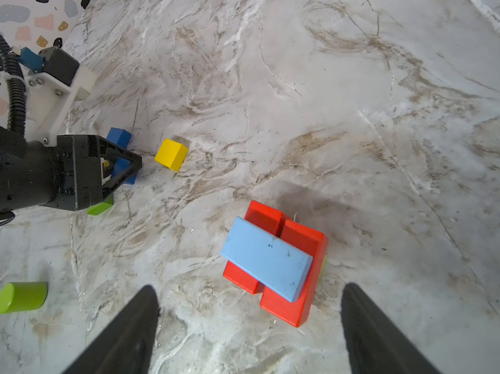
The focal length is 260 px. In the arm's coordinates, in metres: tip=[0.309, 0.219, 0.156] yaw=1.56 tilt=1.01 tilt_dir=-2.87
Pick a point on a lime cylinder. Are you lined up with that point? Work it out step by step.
Lime cylinder: at (20, 295)
Where the gripper would land if lowered vertically: (305, 296)
Gap right in the image ≈ -0.338 m
Gap up in the image ≈ 0.002 m
Image right, in the arm's axes = (cos(yaw), sin(yaw)) = (cos(1.56), sin(1.56)) = (0.011, 1.000)
Image up, in the arm's axes = (-sin(yaw), cos(yaw)) = (-1.000, 0.011)
Move = gap right × image right + gap up × image up = -0.338 × (0.011, 1.000) + 0.002 × (-1.000, 0.011) = (-0.006, -0.338) m
Target = tip + move = (0.309, 0.219) + (-0.006, -0.338) = (0.303, -0.119) m
Distance to move = √((-0.006)² + (-0.338)²) = 0.338 m
Lined up (within 0.02 m)? 0.338 ≥ 0.02, so no
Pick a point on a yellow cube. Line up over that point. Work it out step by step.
Yellow cube: at (171, 153)
Where the gripper would land if lowered vertically: (305, 296)
Gap right in the image ≈ -0.151 m
Gap up in the image ≈ 0.142 m
Image right, in the arm's axes = (cos(yaw), sin(yaw)) = (cos(1.56), sin(1.56)) = (0.011, 1.000)
Image up, in the arm's axes = (-sin(yaw), cos(yaw)) = (-1.000, 0.011)
Move = gap right × image right + gap up × image up = -0.151 × (0.011, 1.000) + 0.142 × (-1.000, 0.011) = (-0.144, -0.149) m
Target = tip + move = (0.309, 0.219) + (-0.144, -0.149) = (0.165, 0.070) m
Distance to move = √((-0.144)² + (-0.149)²) = 0.207 m
Lined up to begin with (within 0.02 m)? 0.207 ≥ 0.02, so no
